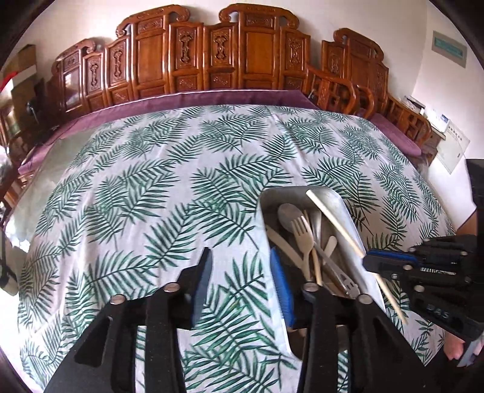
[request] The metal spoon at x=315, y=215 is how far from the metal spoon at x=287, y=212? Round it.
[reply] 0.06 m
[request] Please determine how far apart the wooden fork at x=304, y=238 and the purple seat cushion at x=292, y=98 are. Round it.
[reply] 1.01 m
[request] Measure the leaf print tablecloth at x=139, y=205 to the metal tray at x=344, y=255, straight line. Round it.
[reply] 0.33 m
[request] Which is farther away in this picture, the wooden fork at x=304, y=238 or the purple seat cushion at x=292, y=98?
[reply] the purple seat cushion
